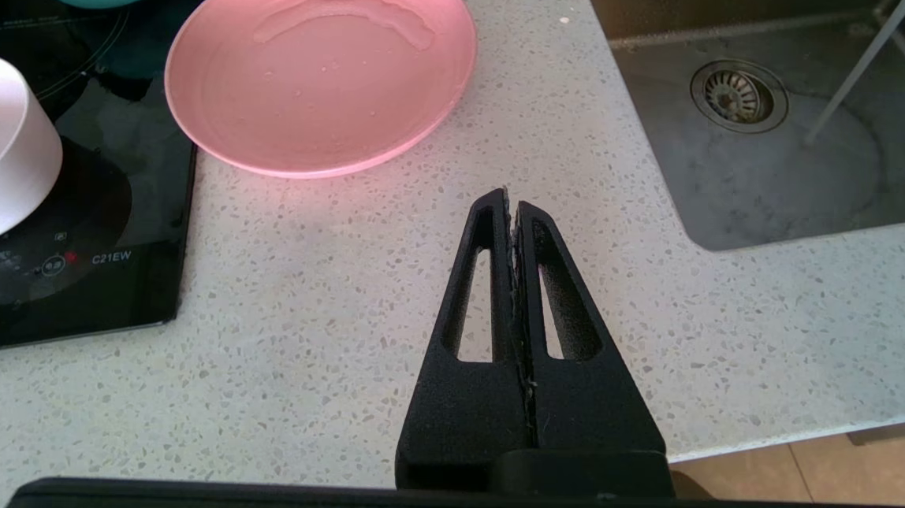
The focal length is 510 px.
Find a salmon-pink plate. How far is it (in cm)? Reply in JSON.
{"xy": [322, 58], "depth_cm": 36.8}
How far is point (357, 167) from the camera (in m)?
0.29
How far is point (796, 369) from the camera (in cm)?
25.9
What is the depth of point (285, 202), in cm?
31.0
